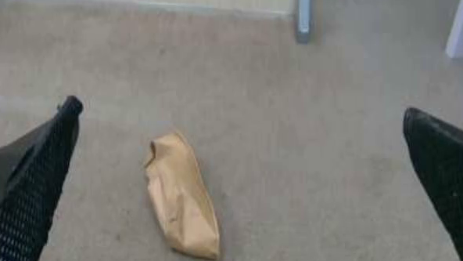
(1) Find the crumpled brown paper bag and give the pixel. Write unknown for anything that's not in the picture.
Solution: [182, 204]
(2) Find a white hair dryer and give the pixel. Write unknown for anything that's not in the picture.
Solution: unknown
